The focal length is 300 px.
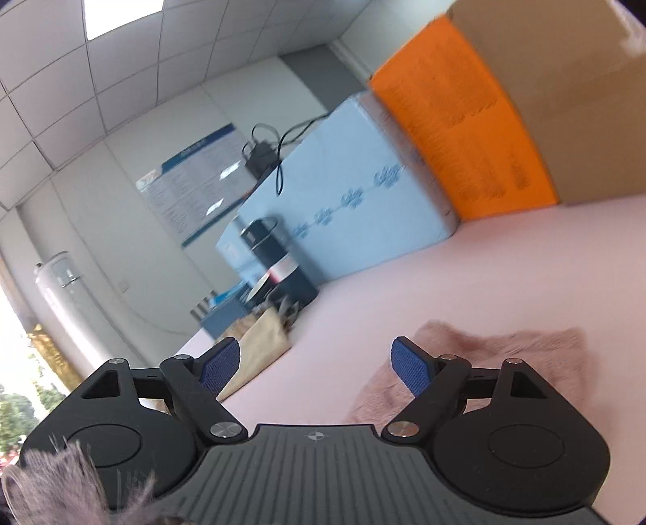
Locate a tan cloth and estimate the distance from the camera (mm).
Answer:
[259,355], 551 mm

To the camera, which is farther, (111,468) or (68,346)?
(68,346)

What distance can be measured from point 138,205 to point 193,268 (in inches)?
30.15

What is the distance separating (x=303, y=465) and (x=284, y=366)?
1.512 feet

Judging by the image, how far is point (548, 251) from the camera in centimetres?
25.6

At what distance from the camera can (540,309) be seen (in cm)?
21.3

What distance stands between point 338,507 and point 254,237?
65.0cm

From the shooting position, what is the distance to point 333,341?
17.76 inches

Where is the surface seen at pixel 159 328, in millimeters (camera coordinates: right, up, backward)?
(-1277, -484, -2243)

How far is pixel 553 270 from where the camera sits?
0.758ft

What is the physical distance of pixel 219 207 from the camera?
2651 millimetres

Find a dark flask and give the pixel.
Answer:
(279,259)

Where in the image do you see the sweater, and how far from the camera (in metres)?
[505, 351], 0.187 metres

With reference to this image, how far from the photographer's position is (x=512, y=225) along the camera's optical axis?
35.2 centimetres

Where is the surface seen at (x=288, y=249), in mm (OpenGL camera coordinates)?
(-60, 49, -741)

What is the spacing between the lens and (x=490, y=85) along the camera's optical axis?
26.7 cm

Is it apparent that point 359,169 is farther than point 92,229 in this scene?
No

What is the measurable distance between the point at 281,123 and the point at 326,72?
127.8 centimetres

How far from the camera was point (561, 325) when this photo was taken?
7.08 inches

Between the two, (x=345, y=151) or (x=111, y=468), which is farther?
(x=345, y=151)
